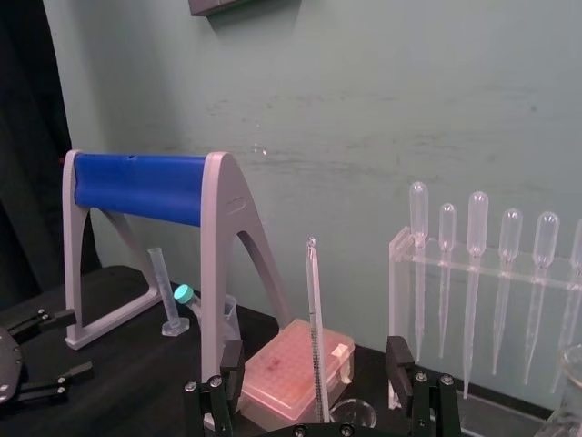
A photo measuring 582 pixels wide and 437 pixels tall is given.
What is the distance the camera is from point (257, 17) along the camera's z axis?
0.68 meters

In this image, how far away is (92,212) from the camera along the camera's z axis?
126.7 centimetres

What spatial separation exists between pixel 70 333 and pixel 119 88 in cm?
75.8

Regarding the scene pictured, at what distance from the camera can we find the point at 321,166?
0.72m

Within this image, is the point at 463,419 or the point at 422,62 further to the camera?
the point at 422,62

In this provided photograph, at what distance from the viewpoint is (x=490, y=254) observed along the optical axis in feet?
0.97

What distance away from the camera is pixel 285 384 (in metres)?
0.35

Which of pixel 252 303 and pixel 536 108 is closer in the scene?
pixel 536 108

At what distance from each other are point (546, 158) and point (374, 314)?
1.423 feet

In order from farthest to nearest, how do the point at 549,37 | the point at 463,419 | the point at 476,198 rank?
the point at 549,37 > the point at 463,419 > the point at 476,198

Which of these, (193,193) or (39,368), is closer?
(193,193)

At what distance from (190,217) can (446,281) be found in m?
0.25

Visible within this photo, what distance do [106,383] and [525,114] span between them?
26.25 inches

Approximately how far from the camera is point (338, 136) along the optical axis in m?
0.67

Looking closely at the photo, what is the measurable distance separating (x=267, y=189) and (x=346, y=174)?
20.9 centimetres

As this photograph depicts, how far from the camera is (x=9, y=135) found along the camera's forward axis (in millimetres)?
728

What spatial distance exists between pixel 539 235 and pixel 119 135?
1142 millimetres

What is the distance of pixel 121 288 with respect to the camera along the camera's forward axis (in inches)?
27.09

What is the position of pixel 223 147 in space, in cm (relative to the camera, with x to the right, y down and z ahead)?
(-17.1, -18.6, 86.2)

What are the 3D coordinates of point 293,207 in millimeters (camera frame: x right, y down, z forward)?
(-3, -38, 799)

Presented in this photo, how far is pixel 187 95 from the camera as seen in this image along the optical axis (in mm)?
869

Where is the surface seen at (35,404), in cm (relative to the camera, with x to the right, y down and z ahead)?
(-23.1, 16.1, 31.7)

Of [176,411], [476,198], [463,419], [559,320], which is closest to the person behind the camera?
[476,198]
